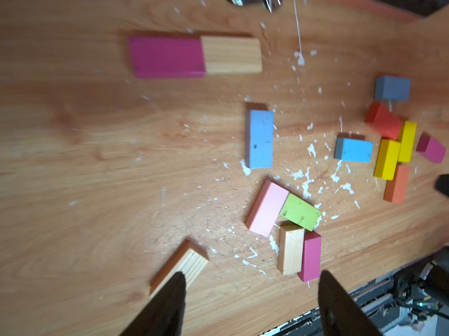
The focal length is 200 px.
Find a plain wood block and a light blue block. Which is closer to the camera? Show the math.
Plain wood block: pixel (231, 55), depth ≈ 19.4 cm
Light blue block: pixel (259, 139), depth ≈ 21.9 cm
Depths: 19.4 < 21.9
Closer to the camera: plain wood block
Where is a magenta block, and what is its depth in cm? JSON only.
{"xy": [166, 56], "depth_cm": 17.3}
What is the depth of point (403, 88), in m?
0.30
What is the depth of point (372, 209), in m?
0.33
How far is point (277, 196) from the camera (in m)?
0.24
